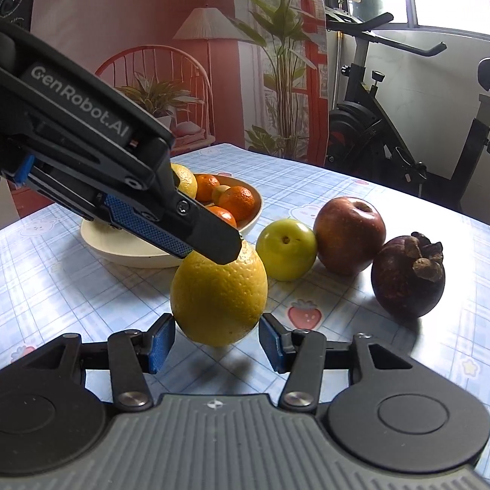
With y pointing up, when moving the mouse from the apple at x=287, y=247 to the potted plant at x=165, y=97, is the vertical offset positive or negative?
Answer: positive
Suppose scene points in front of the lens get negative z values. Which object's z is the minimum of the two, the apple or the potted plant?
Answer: the potted plant
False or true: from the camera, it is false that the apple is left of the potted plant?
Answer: true
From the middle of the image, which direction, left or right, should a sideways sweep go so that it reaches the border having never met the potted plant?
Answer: right
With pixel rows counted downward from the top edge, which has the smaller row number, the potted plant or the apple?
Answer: the potted plant
